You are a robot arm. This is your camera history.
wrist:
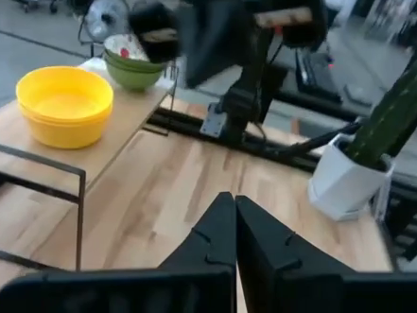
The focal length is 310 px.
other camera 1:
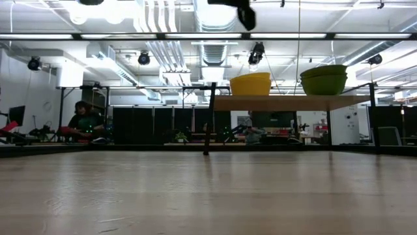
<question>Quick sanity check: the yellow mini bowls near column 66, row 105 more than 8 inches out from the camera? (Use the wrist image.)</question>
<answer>Yes</answer>
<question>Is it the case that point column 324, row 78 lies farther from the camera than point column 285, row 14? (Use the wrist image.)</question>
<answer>Yes</answer>
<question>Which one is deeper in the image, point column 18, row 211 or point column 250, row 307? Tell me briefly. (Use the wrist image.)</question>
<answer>Point column 18, row 211 is further away.</answer>
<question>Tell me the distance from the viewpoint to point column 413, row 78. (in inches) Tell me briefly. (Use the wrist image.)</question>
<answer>That's 19.8 inches.</answer>
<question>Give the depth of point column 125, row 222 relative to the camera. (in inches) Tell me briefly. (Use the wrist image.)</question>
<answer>20.9 inches.</answer>
